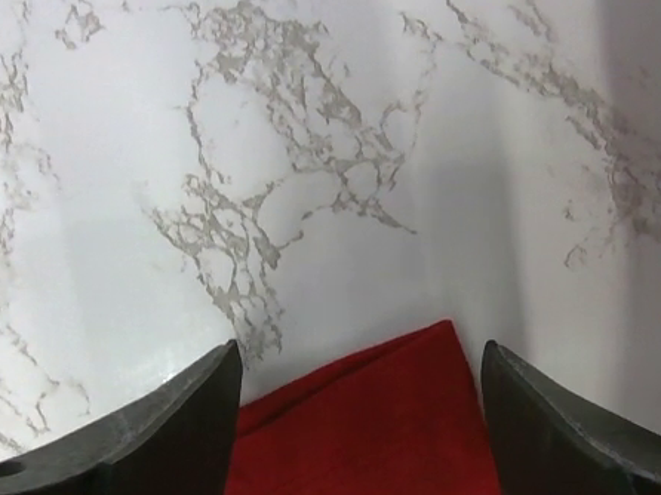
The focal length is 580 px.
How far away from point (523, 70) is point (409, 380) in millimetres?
87

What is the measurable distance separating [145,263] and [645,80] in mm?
141

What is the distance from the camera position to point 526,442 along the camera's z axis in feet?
0.347

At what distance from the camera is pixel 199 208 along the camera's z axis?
158 millimetres

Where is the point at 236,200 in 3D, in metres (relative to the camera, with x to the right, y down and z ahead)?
(-0.025, -0.012, 0.157)

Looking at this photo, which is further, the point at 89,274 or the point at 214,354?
the point at 89,274

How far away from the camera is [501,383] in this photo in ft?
0.415

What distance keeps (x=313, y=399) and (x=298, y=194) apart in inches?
2.16

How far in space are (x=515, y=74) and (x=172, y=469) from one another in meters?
0.125

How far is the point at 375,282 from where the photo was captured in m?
0.155

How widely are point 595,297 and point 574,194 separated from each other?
0.092ft

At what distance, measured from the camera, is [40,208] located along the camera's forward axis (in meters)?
0.161

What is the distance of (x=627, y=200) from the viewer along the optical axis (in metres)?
0.150

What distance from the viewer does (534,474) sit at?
0.100 m

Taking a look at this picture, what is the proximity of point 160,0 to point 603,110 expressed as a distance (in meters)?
0.121

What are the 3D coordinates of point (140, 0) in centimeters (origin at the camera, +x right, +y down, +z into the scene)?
(-5.0, -6.5, 15.9)

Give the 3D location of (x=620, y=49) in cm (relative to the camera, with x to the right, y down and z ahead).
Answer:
(7.6, -5.2, 15.0)

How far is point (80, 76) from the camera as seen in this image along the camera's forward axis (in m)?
0.160

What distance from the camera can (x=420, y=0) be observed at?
154mm
